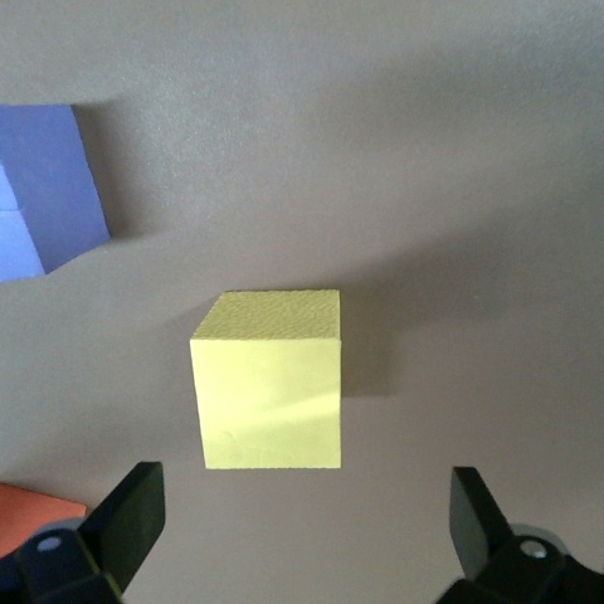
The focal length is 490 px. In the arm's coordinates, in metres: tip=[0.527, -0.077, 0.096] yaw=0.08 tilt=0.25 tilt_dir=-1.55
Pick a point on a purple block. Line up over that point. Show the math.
Purple block: at (14, 194)
Where the gripper would land: (315, 420)
Offset right in the picture ≈ -0.105 m
Offset up in the picture ≈ 0.098 m
Picture right, in the arm's axes = (cos(yaw), sin(yaw)) = (cos(0.08), sin(0.08)) = (0.997, 0.080)
Picture up, in the arm's axes = (-sin(yaw), cos(yaw)) = (-0.080, 0.997)
Move = offset right × picture right + offset up × picture up = -0.105 × (0.997, 0.080) + 0.098 × (-0.080, 0.997) = (-0.113, 0.089) m
Target = tip + move = (0.527, -0.077) + (-0.113, 0.089) = (0.414, 0.012) m
Distance to move = √((-0.113)² + 0.089²) = 0.144 m
Lined up before the move (within 0.02 m)? 0.144 ≥ 0.02, so no
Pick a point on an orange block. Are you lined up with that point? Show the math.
Orange block: at (8, 516)
Where the gripper would land: (315, 420)
Offset right in the picture ≈ -0.181 m
Offset up in the picture ≈ -0.086 m
Picture right, in the arm's axes = (cos(yaw), sin(yaw)) = (cos(0.08), sin(0.08)) = (0.997, 0.080)
Picture up, in the arm's axes = (-sin(yaw), cos(yaw)) = (-0.080, 0.997)
Move = offset right × picture right + offset up × picture up = -0.181 × (0.997, 0.080) + (-0.086) × (-0.080, 0.997) = (-0.174, -0.100) m
Target = tip + move = (0.527, -0.077) + (-0.174, -0.100) = (0.353, -0.177) m
Distance to move = √((-0.174)² + (-0.100)²) = 0.201 m
Lined up (within 0.02 m)? 0.201 ≥ 0.02, so no
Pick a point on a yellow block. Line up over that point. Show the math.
Yellow block: at (269, 384)
Where the gripper would land: (315, 420)
Offset right in the picture ≈ -0.019 m
Offset up in the picture ≈ 0.019 m
Picture right, in the arm's axes = (cos(yaw), sin(yaw)) = (cos(0.08), sin(0.08)) = (0.997, 0.080)
Picture up, in the arm's axes = (-sin(yaw), cos(yaw)) = (-0.080, 0.997)
Move = offset right × picture right + offset up × picture up = -0.019 × (0.997, 0.080) + 0.019 × (-0.080, 0.997) = (-0.020, 0.017) m
Target = tip + move = (0.527, -0.077) + (-0.020, 0.017) = (0.507, -0.060) m
Distance to move = √((-0.020)² + 0.017²) = 0.026 m
Lined up before the move (within 0.02 m)? 0.026 ≥ 0.02, so no
